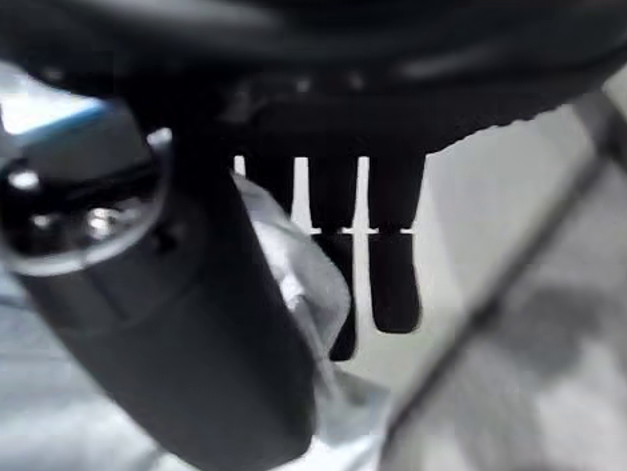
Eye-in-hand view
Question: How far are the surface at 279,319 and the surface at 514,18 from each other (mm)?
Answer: 64 millimetres or so.

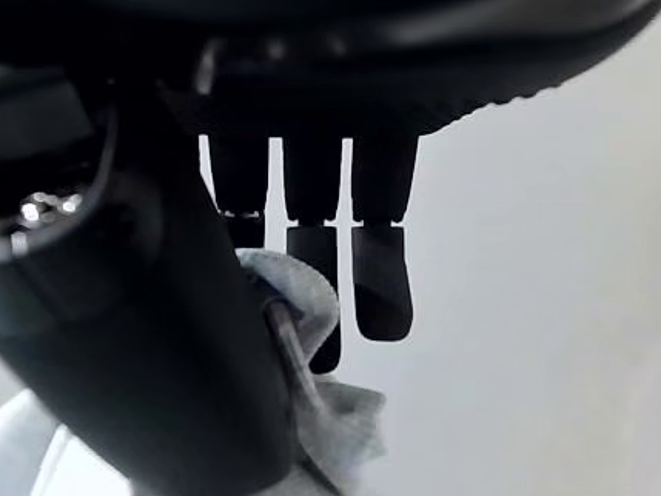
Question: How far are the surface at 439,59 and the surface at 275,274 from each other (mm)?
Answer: 53 millimetres or so.

